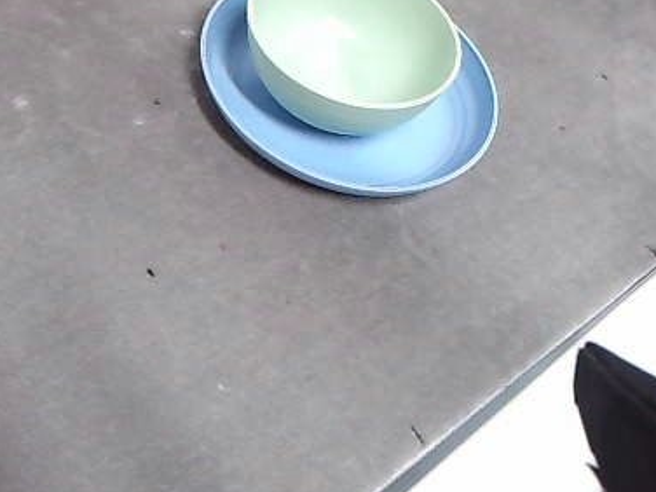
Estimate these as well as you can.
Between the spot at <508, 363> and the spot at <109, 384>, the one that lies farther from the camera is the spot at <508, 363>.
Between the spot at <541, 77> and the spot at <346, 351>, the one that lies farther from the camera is the spot at <541, 77>.
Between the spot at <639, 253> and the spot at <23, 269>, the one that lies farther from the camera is the spot at <639, 253>.
